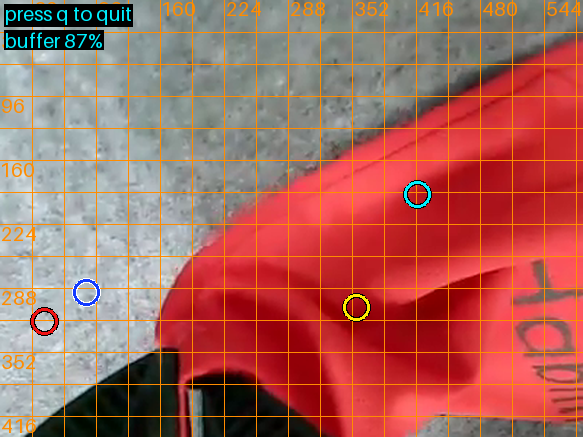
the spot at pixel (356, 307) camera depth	159 mm
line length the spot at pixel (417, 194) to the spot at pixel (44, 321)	95 mm
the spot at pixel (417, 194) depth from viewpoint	154 mm
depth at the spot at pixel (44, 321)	160 mm
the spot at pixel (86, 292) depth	159 mm
